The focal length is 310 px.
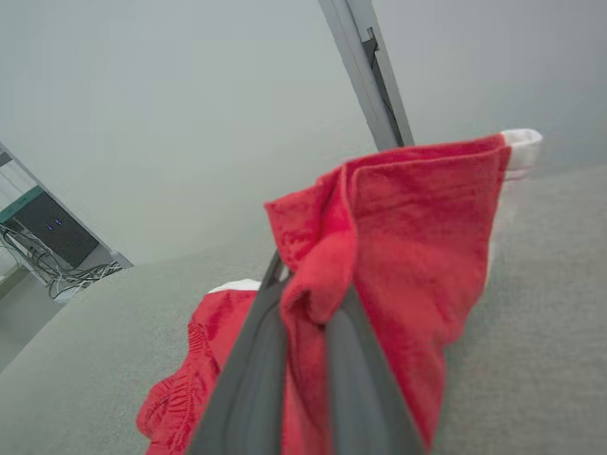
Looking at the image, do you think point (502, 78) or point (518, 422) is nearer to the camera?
point (518, 422)

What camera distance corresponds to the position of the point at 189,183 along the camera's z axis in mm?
763

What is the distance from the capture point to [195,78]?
1.889 ft

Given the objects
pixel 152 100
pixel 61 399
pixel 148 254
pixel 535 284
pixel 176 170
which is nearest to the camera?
pixel 535 284

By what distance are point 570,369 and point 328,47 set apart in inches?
19.40

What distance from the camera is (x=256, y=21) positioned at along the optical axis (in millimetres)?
481

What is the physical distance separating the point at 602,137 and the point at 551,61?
0.498 ft

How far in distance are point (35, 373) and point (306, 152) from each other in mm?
538

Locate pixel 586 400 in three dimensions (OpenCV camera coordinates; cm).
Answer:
(13.0, 8.0, 13.4)

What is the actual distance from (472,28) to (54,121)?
0.913 m

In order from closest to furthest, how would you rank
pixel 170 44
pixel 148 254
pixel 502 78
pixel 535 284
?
pixel 535 284 → pixel 502 78 → pixel 170 44 → pixel 148 254

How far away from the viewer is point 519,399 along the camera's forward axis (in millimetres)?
147

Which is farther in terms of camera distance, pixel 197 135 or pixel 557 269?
pixel 197 135

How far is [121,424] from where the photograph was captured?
0.253 metres

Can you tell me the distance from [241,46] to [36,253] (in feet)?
6.300

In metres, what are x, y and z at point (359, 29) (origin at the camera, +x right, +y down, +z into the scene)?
(0.084, -0.298, 0.456)

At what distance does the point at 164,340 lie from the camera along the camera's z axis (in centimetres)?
31.7

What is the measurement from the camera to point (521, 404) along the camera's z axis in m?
0.145

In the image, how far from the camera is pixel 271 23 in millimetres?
477

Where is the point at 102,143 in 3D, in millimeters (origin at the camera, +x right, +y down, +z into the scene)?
(-494, -207, 758)

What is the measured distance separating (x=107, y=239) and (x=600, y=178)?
119.3 centimetres

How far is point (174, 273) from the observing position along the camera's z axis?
45.0cm

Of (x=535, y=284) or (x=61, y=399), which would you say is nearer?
(x=535, y=284)
